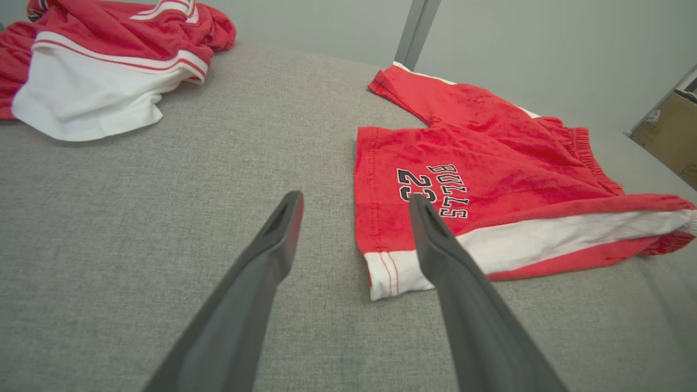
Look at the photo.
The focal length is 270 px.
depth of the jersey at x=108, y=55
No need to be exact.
Approx. 9 in.
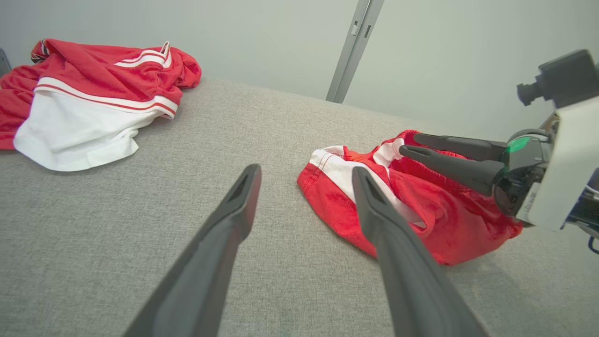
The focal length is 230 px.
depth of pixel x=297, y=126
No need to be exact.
Approx. 13 in.
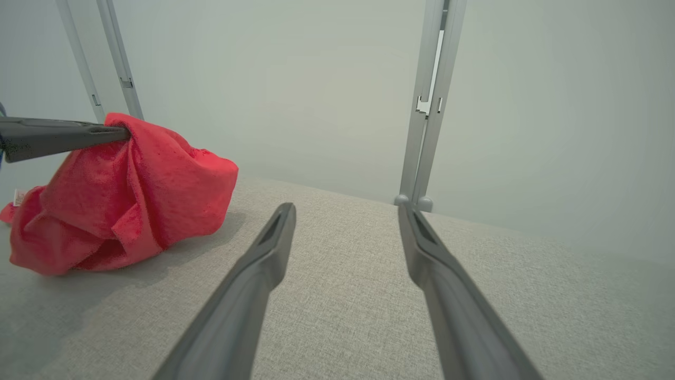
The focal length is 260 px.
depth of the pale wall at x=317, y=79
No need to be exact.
Approx. 25 in.
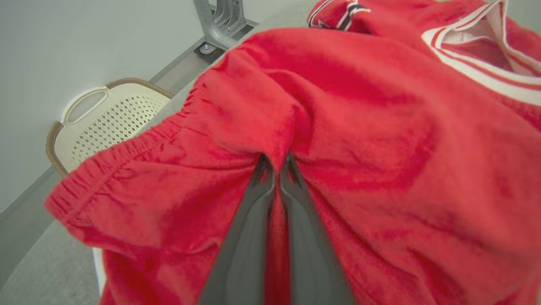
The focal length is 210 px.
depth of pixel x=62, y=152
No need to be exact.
Approx. 15 in.
